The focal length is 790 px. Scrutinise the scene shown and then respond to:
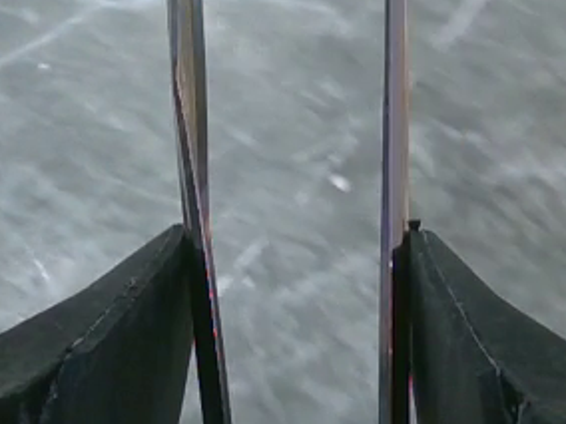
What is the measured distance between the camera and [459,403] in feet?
0.29

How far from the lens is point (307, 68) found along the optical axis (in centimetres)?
35.5

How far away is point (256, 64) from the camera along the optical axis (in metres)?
0.35

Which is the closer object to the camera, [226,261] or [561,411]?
[561,411]

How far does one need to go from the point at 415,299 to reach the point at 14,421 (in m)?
0.07

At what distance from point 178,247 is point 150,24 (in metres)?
0.24

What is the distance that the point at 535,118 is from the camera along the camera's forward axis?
35.9 cm

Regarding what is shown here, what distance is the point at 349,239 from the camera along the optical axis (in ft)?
1.18

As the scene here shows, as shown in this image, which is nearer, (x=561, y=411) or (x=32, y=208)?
(x=561, y=411)

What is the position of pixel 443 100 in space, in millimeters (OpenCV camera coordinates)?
(74, -52, 357)

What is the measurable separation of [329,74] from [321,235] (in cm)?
7.4

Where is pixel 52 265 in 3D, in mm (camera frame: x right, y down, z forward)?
(-101, 23, 355)

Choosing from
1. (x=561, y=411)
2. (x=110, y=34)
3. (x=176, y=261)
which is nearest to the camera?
(x=561, y=411)

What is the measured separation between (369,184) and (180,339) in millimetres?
235

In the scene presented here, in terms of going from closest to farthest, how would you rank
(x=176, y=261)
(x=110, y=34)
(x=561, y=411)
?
(x=561, y=411)
(x=176, y=261)
(x=110, y=34)

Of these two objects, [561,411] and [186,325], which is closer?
[561,411]

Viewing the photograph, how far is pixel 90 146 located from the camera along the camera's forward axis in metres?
0.35

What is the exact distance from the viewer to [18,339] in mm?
94

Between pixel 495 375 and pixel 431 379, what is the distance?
0.03 metres

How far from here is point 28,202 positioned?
1.162ft

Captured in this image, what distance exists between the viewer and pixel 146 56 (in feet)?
1.16

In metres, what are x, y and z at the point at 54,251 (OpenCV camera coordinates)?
(-0.100, 0.017, 0.355)

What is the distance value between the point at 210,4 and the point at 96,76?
6.0 cm
